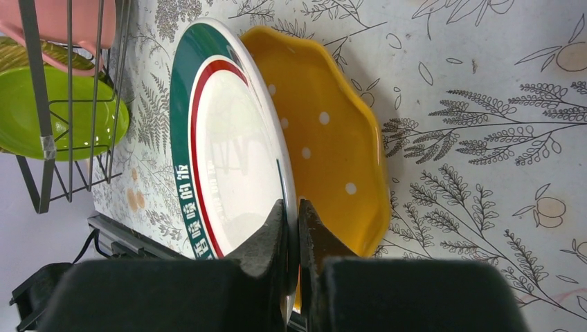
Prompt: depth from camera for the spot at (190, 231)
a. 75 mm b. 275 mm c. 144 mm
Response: b

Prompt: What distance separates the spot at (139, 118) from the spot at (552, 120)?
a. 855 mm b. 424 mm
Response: b

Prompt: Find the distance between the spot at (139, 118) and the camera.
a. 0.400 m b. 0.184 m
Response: a

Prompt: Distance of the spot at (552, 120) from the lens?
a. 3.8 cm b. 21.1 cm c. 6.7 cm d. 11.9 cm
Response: d

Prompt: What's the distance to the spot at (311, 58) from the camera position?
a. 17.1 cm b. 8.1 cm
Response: a

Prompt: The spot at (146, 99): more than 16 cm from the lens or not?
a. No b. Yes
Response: b

